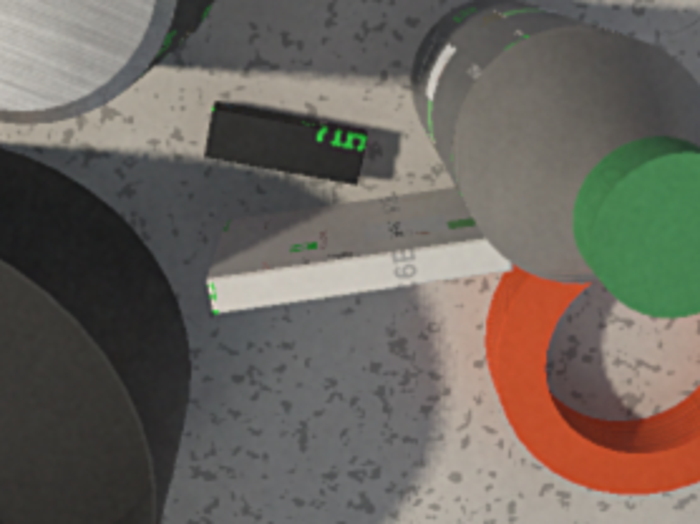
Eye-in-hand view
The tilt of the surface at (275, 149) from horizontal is 0 degrees.
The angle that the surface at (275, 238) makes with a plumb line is 0 degrees.
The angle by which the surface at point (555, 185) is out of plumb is 25 degrees.
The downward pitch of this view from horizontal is 70 degrees.
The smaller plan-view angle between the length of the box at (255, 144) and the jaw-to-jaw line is 10 degrees.
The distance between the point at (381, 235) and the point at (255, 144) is 5.6 cm.
